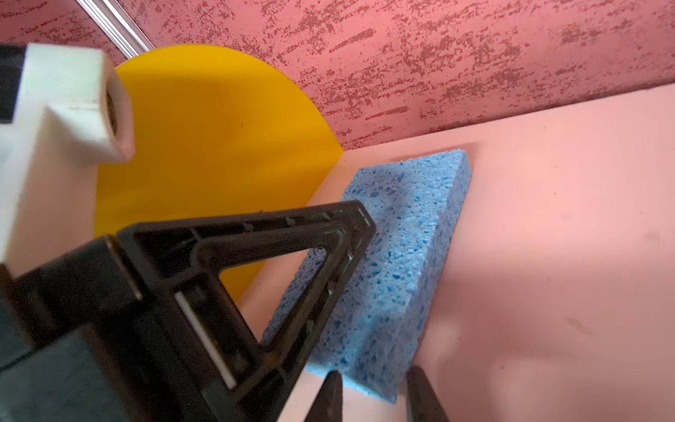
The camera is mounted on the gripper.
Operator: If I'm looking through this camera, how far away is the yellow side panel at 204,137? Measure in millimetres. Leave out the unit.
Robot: 202
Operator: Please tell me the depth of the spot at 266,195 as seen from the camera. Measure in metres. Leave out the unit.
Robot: 0.232
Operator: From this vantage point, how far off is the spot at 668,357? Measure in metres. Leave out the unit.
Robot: 0.073
